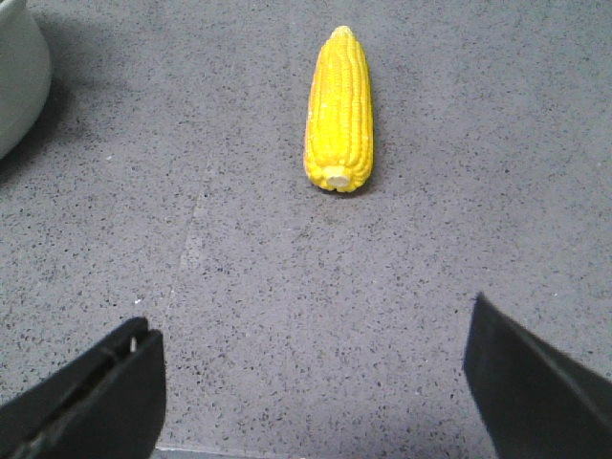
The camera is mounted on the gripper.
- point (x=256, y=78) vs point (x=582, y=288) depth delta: 12.6 cm.
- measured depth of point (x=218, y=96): 42.6 cm.
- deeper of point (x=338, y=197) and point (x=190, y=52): Point (x=190, y=52).
